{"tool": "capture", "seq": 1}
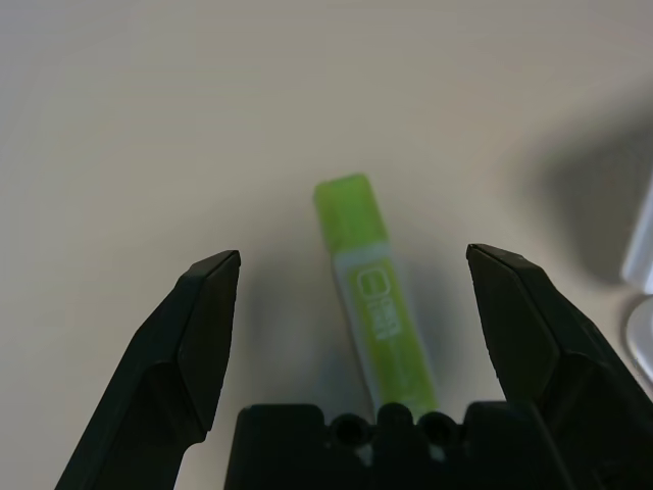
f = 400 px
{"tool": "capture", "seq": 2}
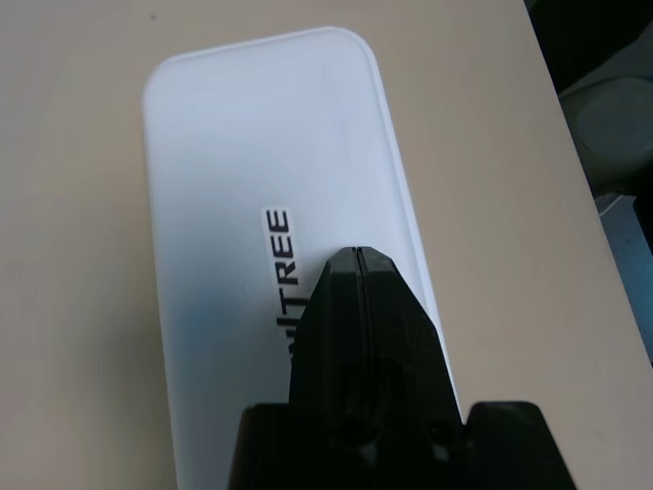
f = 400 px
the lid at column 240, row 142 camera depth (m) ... 0.13
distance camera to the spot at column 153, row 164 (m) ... 0.13
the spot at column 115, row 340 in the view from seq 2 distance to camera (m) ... 0.14
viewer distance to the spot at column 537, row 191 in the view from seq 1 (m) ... 0.18
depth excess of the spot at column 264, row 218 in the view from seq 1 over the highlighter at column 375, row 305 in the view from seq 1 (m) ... 0.03
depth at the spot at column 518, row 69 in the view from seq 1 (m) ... 0.20
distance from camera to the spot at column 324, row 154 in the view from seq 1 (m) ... 0.19
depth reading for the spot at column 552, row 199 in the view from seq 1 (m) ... 0.18
